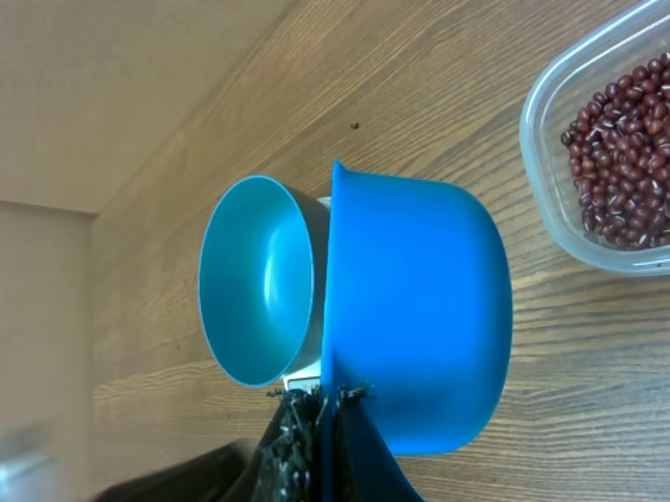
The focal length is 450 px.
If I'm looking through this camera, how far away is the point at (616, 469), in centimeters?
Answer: 25.7 cm.
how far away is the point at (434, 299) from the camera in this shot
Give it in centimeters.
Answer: 9.7 cm.
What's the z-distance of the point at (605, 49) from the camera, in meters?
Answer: 0.214 m.
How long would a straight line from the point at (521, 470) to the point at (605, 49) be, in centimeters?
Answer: 25.3 cm.
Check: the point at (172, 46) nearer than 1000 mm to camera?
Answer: Yes.
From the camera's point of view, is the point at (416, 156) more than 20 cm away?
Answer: Yes.
